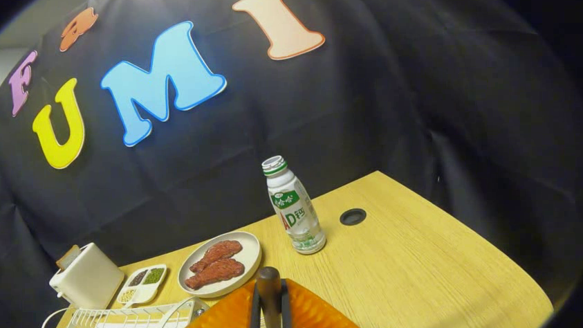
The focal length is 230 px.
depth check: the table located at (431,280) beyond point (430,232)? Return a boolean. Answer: False
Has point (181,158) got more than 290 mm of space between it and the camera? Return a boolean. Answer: True
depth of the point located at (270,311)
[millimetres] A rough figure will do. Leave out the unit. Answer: 105
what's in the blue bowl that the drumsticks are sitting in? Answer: the drumsticks are on a white plate, not in a blue bowl.
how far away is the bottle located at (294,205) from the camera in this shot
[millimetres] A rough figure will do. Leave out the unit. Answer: 324
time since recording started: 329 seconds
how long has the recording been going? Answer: 329 seconds
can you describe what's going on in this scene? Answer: a light wooden table stands in front of a black cloth backdrop with big colorful letters on it. on the table there's a plate of food, a white and green bottle, a small divided dish, a white toaster and a white wire rack. part of an orange gripper pokes in at the bottom.
